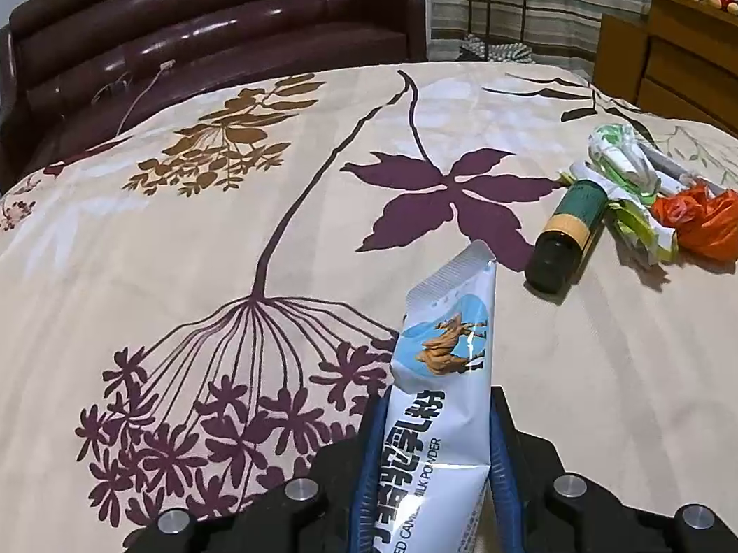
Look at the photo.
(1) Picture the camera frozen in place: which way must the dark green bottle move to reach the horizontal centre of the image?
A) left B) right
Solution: A)
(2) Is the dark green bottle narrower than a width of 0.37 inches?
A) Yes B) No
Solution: B)
